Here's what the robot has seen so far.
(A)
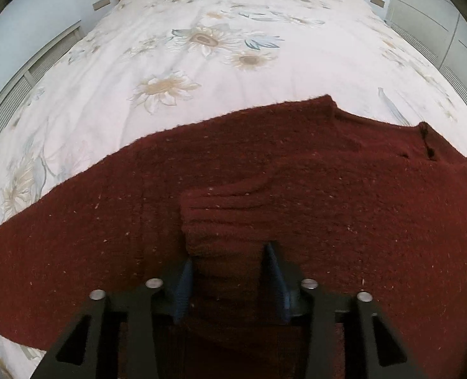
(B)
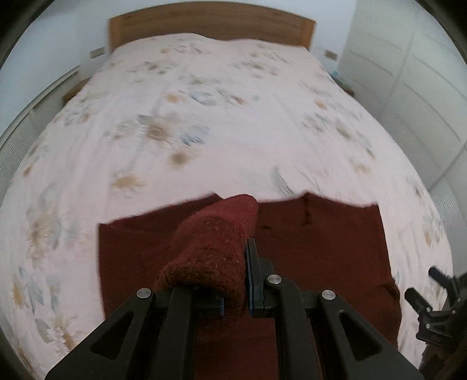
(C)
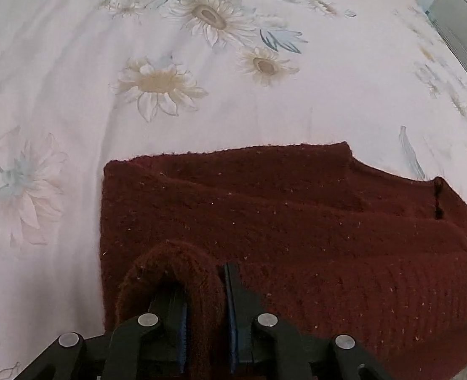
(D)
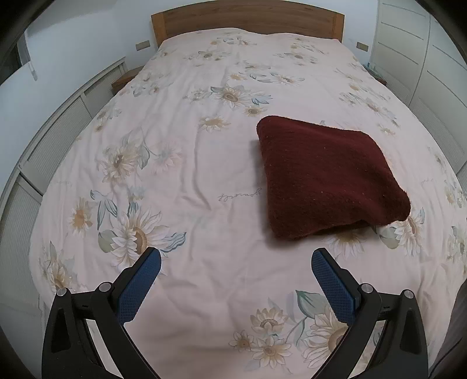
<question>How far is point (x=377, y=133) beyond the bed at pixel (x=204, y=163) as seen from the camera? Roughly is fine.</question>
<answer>64 millimeters</answer>
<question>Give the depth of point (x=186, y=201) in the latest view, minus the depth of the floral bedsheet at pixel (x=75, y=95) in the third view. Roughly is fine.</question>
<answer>107 millimeters</answer>
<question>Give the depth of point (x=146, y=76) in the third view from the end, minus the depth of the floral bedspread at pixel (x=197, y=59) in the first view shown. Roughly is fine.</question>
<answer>317 millimeters</answer>
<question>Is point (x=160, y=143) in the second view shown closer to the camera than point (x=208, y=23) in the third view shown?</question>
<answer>No</answer>
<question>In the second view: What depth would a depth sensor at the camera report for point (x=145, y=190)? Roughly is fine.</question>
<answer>280 millimeters</answer>
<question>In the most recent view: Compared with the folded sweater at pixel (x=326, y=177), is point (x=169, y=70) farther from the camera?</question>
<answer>Yes</answer>
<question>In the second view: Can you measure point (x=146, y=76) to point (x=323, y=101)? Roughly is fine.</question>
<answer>761 millimeters</answer>
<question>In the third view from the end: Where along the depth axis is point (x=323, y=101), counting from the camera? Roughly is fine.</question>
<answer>616 millimeters</answer>
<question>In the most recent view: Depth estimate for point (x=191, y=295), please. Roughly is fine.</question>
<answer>231 millimeters</answer>
